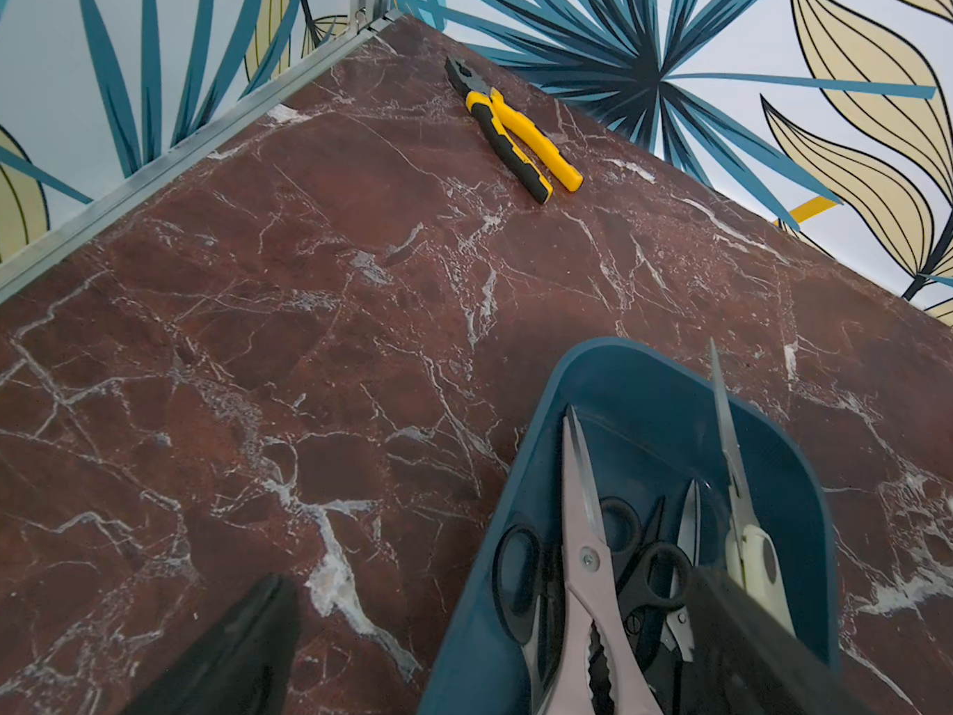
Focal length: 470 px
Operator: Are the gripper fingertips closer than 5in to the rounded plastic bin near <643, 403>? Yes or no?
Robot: no
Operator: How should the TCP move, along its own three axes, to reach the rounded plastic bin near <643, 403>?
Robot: right by 3.7in; down by 3.3in; forward by 6.9in
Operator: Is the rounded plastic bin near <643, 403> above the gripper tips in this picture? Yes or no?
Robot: yes
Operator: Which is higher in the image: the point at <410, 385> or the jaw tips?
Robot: the point at <410, 385>
